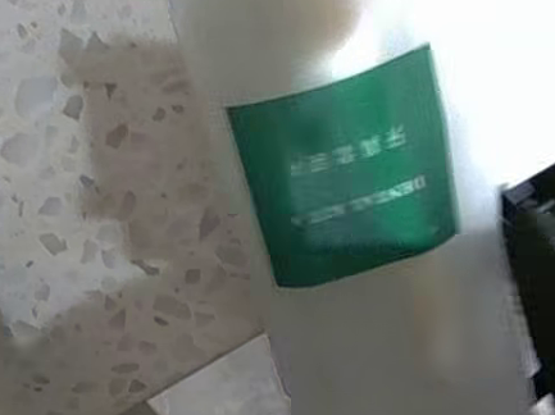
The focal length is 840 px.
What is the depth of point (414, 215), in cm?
11.3
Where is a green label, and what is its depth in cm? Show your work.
Position in the image: (347, 177)
Endpoints: (251, 200), (449, 143)
Apparent size = √((449 - 251)² + (200 - 143)²) = 206 px
Real size ≈ 2.8 cm
Distance from the camera = focal length × real size / apparent size = 840 × 2.8 / 206 = 11.4 cm
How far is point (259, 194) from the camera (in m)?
0.117
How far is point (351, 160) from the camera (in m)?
0.110
